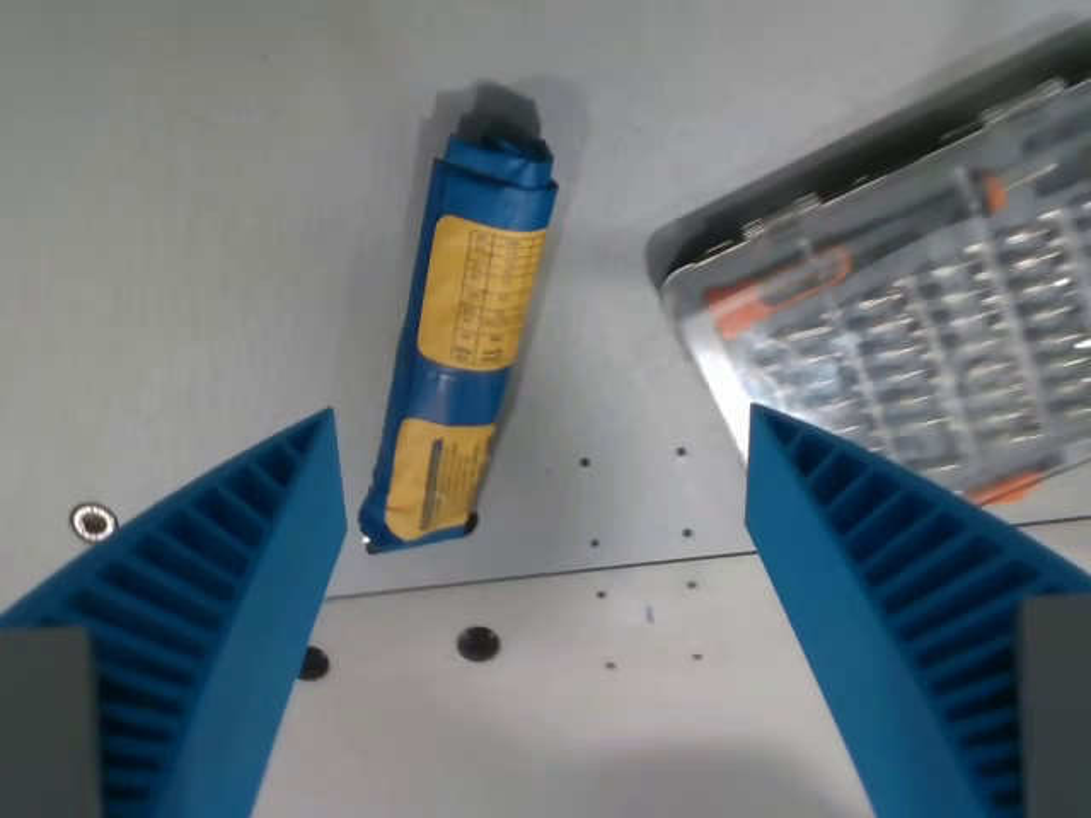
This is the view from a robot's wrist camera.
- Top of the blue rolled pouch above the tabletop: 0.032 m
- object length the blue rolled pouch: 0.146 m
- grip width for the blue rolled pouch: 0.037 m
